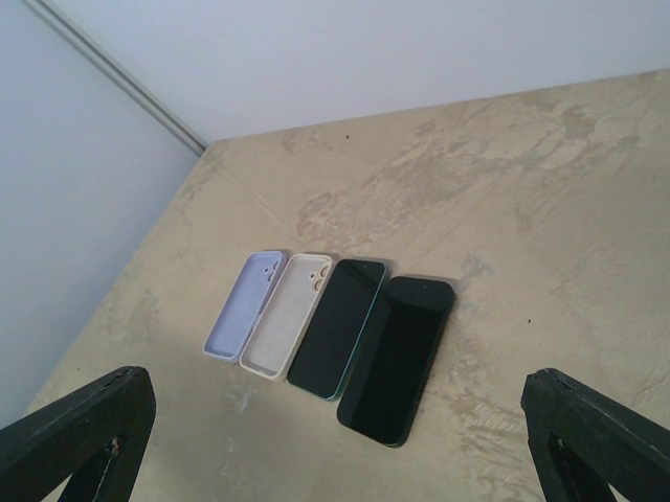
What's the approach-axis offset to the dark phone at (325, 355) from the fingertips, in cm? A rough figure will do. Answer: about 25 cm
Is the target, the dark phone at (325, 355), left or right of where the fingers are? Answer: left
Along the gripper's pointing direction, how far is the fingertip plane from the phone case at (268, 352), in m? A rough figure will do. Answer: about 0.29 m
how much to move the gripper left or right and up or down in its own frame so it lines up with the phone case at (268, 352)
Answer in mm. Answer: 79 mm left and 233 mm down
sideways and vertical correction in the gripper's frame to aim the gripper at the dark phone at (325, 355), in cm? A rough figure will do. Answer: 1 cm left and 20 cm down
